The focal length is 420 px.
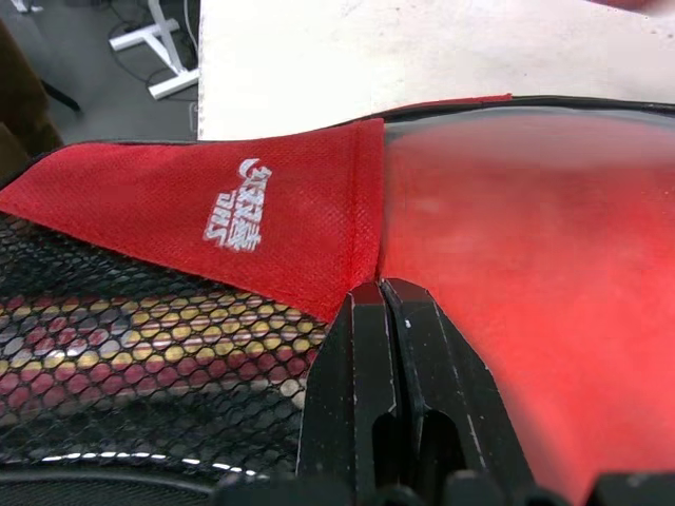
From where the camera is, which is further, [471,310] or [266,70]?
[266,70]

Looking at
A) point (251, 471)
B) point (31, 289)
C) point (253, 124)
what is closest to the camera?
point (251, 471)

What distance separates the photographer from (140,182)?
0.130 meters

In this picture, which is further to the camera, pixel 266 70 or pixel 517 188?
pixel 266 70

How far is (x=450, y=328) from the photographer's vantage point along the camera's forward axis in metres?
0.077

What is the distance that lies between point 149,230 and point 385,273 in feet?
0.234

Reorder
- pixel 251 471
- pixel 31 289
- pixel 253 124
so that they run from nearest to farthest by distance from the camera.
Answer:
pixel 251 471 → pixel 31 289 → pixel 253 124

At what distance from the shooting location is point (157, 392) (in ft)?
0.333

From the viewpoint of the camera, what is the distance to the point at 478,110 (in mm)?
153

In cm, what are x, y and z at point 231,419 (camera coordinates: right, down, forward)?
(-2.4, 3.9, 9.5)

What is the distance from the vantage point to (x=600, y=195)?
0.122 meters

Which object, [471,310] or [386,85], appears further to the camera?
[386,85]

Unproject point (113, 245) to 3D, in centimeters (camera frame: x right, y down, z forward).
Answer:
(-6.6, -0.2, 12.4)

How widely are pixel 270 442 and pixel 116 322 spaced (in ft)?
0.186

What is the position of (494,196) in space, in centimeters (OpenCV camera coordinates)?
(4.8, -1.7, 12.4)

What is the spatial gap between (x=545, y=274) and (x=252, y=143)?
0.098 metres

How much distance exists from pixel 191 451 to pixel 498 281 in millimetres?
86

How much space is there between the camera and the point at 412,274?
0.114m

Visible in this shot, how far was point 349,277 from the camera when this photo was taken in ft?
0.362

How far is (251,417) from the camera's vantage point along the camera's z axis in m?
0.095

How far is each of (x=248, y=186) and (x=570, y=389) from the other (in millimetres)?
101

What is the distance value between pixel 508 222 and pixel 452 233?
0.054 ft

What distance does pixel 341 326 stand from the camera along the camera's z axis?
0.078 m
